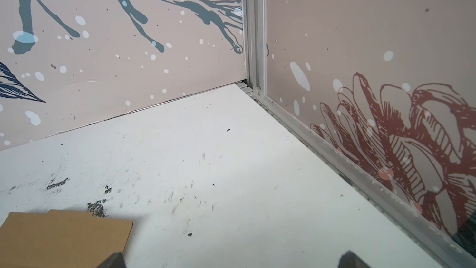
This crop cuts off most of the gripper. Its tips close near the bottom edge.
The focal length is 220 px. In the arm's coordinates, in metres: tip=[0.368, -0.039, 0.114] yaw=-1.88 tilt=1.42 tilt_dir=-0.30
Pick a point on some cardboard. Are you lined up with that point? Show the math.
Cardboard: pixel (43, 251)
Spot straight below the gripper: below the image
Gap right in the image ≈ -0.197 m
Gap up in the image ≈ 0.072 m
Image right, in the arm's axes = (cos(yaw), sin(yaw)) = (cos(-1.88), sin(-1.88)) = (-0.304, -0.953)
Image up, in the arm's axes = (-sin(yaw), cos(yaw)) = (0.953, -0.304)
Move = gap right · image right + gap up · image up = -0.197 · (-0.304, -0.953) + 0.072 · (0.953, -0.304) = (0.129, 0.166) m
New position = tip + move = (0.368, -0.039) + (0.129, 0.166) = (0.497, 0.127) m
Distance to move = √(0.129² + 0.166²) = 0.210 m
Lined up (within 0.02 m)? 0.210 ≥ 0.02, so no
